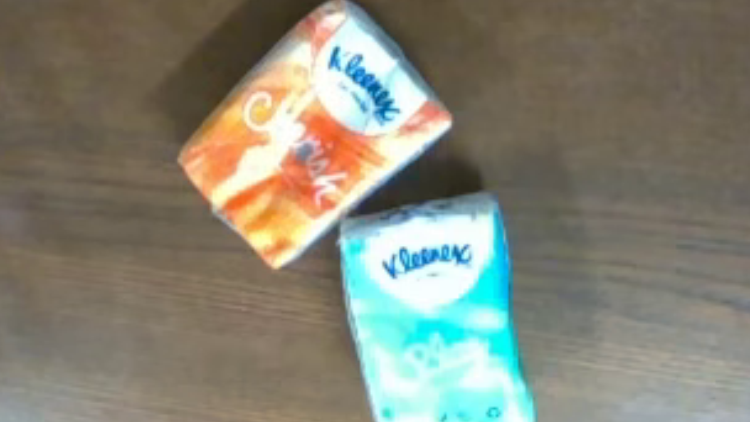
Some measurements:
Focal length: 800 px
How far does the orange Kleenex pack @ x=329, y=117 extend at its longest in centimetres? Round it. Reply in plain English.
8cm end to end.
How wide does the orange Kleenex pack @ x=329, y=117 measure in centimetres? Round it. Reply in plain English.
5cm, roughly.
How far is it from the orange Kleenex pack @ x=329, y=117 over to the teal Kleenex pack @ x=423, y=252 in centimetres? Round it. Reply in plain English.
~5cm
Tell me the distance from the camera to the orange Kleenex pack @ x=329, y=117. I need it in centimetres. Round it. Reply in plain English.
About 25cm.
